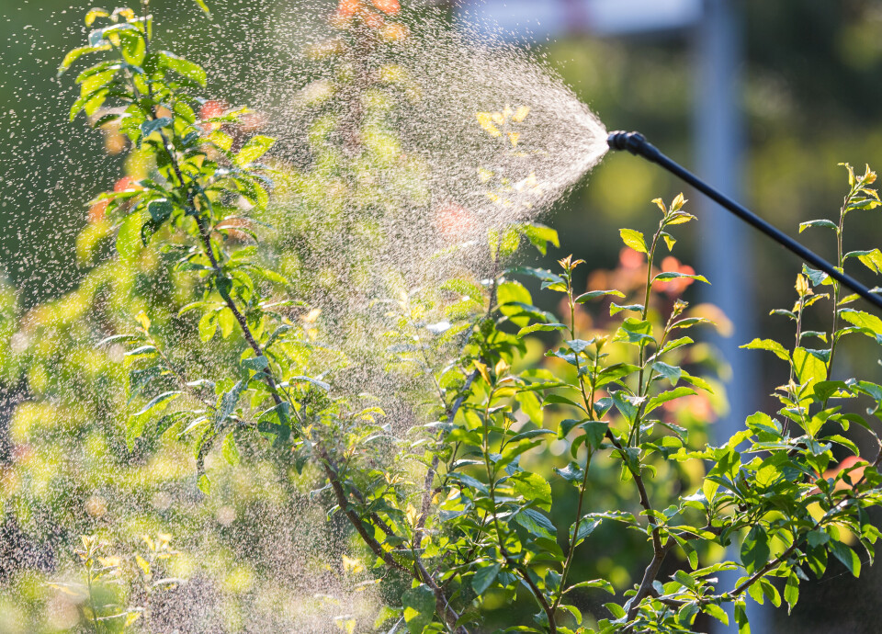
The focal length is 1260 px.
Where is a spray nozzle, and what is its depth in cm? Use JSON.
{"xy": [633, 144], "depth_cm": 108.3}
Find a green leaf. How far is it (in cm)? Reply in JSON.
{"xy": [769, 347], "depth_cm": 114.3}
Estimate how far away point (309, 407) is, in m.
1.19
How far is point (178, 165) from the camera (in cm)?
114.4
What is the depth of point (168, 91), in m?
1.14
